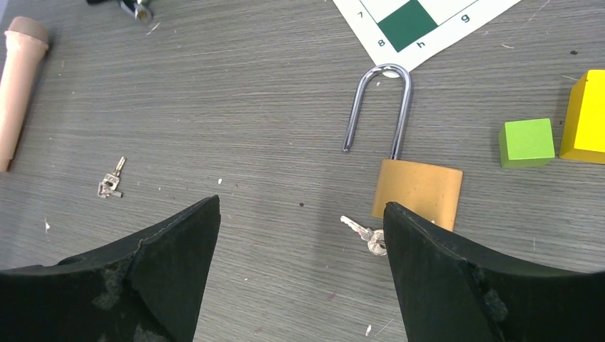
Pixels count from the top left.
For the padlock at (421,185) to end up at the small key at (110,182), does it shift right or left? left
Do the gripper's fingertips sit within 36 centimeters of the green cube at (526,135), measured in a straight line? yes
right or left: to end up in the horizontal centre of the frame, which way does the yellow block at (583,142) move? left
camera-relative depth of the small key versus the yellow block at (583,142): closer or farther? farther
Tell me whether the padlock has to head closer to the camera or farther from the camera to reach the small key. farther
